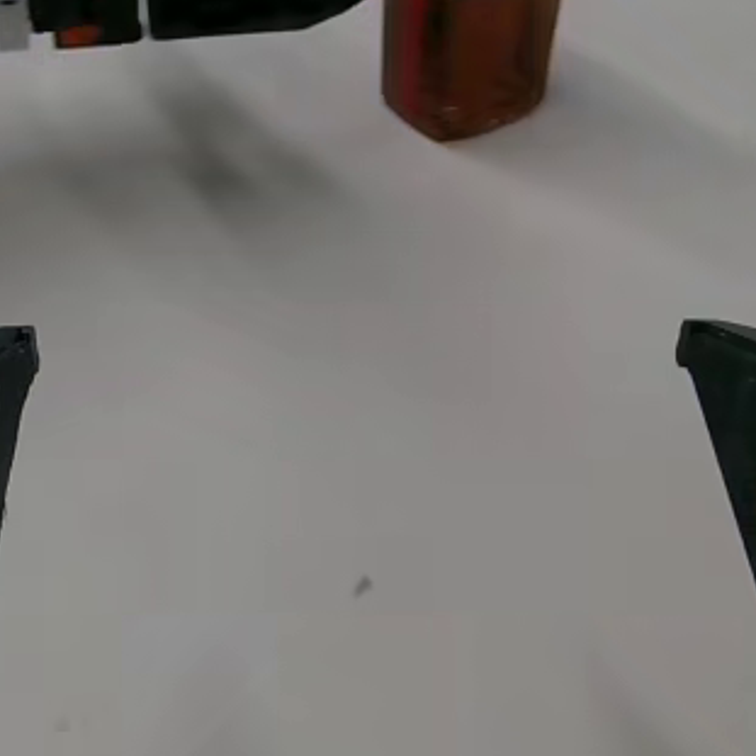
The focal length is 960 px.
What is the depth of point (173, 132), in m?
0.37
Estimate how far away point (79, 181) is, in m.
0.35
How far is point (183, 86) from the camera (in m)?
0.39
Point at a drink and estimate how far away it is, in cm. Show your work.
Position in the image: (475, 69)
Edges: (385, 51), (550, 51)
Span in pixels = 550 - 385 = 165 px
Real span ≈ 6.1 cm
Depth = focal length × real span / span in pixels = 960 × 6.1 / 165 = 35.5 cm
